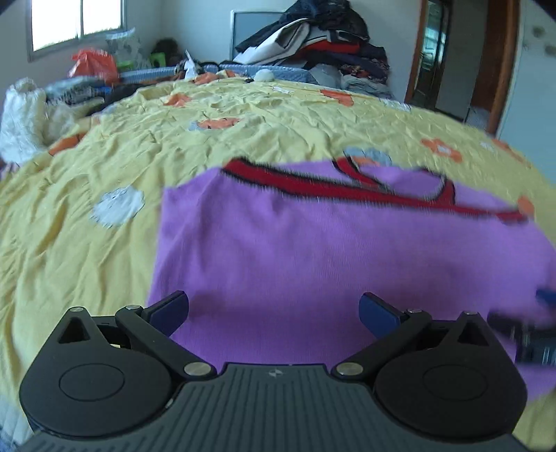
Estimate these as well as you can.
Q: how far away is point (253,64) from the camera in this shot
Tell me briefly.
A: The distance from the camera to point (253,64) is 173.3 centimeters.
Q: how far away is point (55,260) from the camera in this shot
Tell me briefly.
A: The distance from the camera to point (55,260) is 18.3 centimeters.
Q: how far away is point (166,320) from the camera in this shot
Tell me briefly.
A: The distance from the camera to point (166,320) is 10.6 centimeters.
